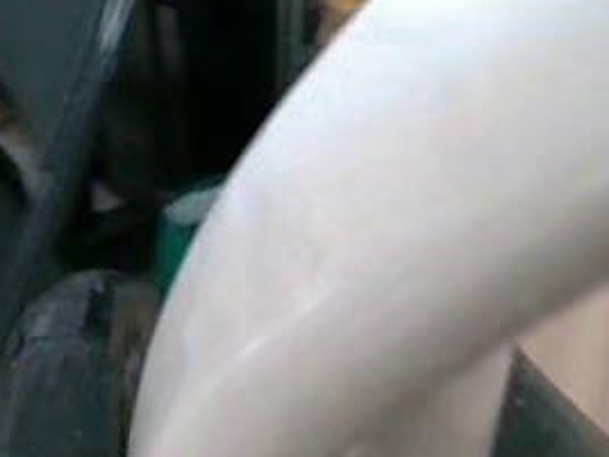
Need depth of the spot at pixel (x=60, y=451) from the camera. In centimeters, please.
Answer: About 6.1 cm.
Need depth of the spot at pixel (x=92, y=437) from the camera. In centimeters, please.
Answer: About 6.2 cm.
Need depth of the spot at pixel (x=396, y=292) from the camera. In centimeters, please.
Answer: About 6.3 cm.
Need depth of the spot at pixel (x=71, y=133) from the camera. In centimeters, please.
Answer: About 47.8 cm.
